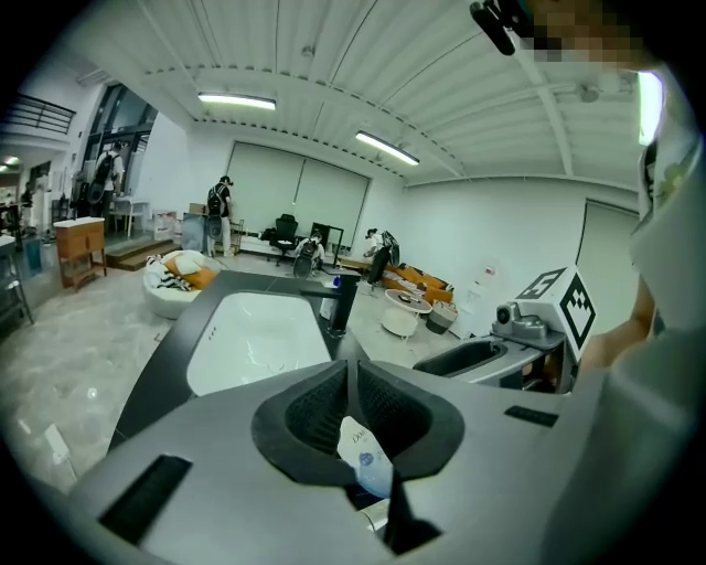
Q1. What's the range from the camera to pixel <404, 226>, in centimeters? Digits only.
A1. 459.8

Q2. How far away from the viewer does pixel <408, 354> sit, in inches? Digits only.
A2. 72.6

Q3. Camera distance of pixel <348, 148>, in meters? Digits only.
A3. 3.650

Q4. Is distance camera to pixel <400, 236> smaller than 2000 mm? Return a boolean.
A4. False

